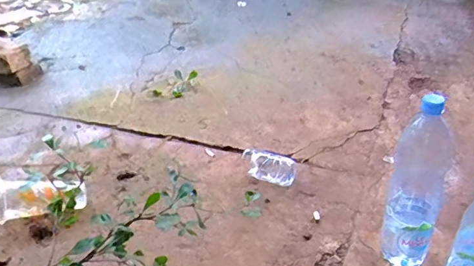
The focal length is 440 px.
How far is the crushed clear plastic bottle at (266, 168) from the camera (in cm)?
102.4
